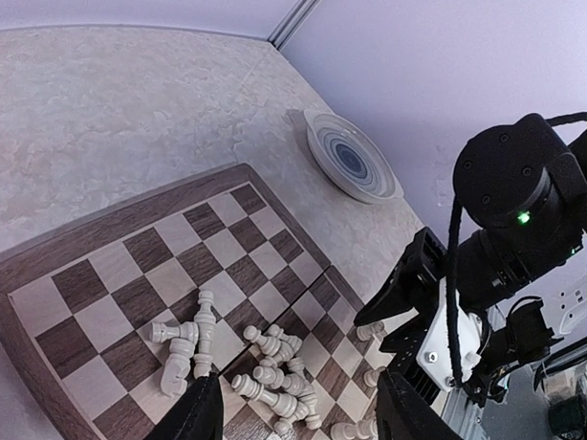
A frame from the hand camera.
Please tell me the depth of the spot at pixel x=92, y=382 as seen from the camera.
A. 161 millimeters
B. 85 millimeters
A

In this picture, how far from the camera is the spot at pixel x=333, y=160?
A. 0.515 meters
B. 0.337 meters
A

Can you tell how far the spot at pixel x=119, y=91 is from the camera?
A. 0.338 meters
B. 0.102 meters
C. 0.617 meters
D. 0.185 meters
A

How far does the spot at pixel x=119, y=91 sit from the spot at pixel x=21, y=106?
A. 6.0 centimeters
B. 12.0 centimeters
B

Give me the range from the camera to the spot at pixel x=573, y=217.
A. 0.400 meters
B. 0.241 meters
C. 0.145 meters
C

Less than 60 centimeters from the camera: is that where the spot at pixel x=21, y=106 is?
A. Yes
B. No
A

